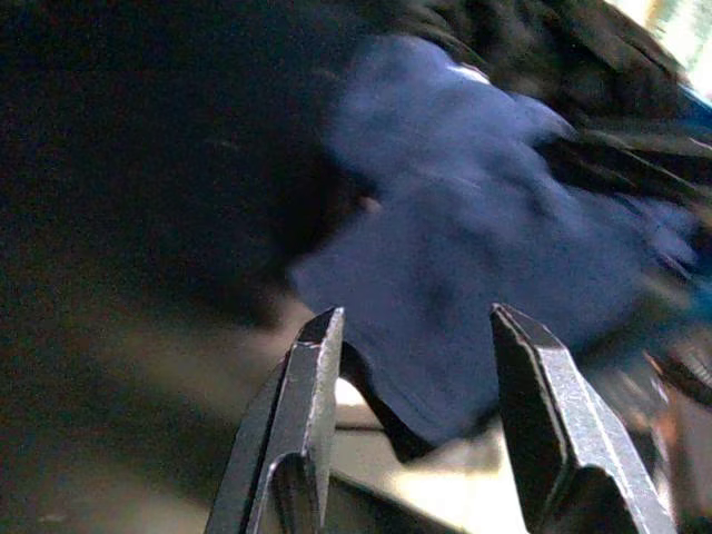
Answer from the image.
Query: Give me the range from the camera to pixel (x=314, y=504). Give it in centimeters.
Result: ~7.7 cm.
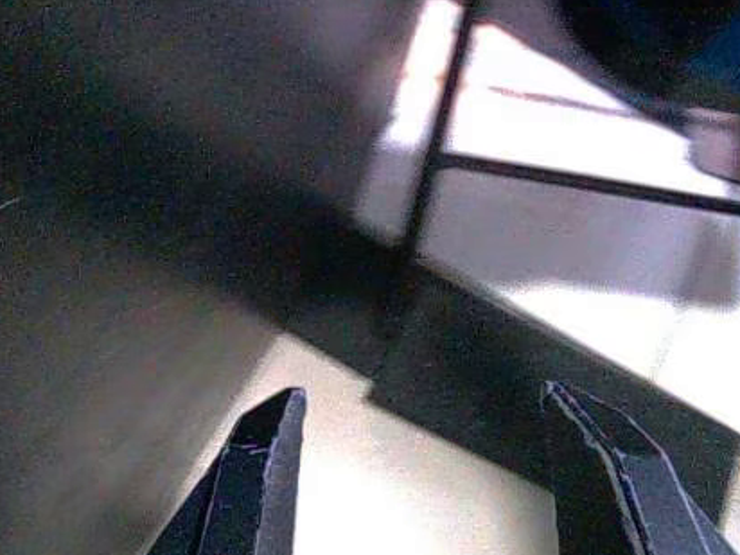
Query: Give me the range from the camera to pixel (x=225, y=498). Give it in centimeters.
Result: ~8.1 cm.
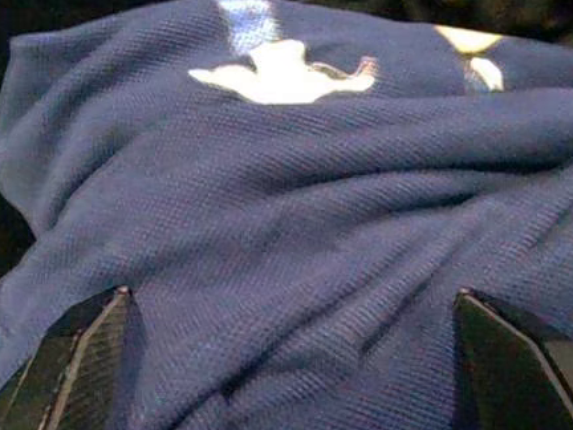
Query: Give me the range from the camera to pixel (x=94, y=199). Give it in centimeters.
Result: ~11.7 cm.
